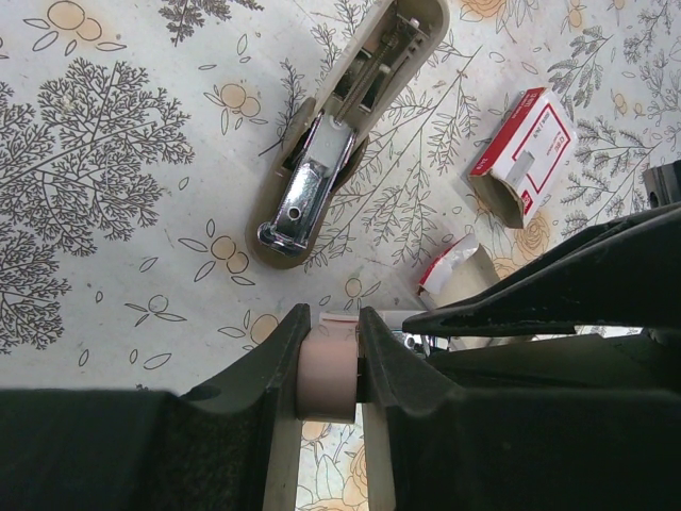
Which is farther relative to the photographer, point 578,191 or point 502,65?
point 578,191

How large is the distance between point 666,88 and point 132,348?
36.7 centimetres

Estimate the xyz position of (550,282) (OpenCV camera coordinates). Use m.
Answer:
(0.049, 0.005, 0.098)

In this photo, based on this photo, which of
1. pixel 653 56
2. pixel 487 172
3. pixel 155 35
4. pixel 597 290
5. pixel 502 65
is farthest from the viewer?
pixel 653 56

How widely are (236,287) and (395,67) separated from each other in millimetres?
100

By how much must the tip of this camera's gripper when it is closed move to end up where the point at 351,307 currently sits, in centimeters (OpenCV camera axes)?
(0.8, 0.2, 3.4)

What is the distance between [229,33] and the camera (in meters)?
0.164

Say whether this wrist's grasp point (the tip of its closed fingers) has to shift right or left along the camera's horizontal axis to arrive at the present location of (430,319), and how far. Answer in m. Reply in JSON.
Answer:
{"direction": "right", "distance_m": 0.033}

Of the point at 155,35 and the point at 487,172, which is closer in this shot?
the point at 155,35

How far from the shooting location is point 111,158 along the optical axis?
0.479 feet

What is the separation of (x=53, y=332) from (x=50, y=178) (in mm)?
52

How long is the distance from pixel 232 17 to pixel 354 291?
12.3 centimetres

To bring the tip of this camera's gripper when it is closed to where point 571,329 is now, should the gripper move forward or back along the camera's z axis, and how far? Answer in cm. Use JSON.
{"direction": "back", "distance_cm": 5.3}

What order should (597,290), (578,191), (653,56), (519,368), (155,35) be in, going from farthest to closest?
1. (653,56)
2. (578,191)
3. (155,35)
4. (519,368)
5. (597,290)

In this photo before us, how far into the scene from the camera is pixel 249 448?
60 millimetres

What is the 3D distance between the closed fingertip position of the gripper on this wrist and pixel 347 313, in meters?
0.034

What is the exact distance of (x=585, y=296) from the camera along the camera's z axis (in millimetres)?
88

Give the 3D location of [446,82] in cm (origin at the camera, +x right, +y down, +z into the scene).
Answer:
(5.2, -9.0, 20.8)

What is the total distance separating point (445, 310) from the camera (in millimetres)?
137

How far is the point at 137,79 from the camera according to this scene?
15.0 cm

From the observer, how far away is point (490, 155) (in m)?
0.206

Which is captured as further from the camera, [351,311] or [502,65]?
[502,65]

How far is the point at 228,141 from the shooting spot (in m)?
0.163

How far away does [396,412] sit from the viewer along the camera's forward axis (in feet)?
0.206

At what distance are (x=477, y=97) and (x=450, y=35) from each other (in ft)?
0.111

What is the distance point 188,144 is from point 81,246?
0.053 metres

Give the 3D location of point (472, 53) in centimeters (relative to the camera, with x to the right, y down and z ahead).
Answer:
(6.8, -10.9, 21.6)
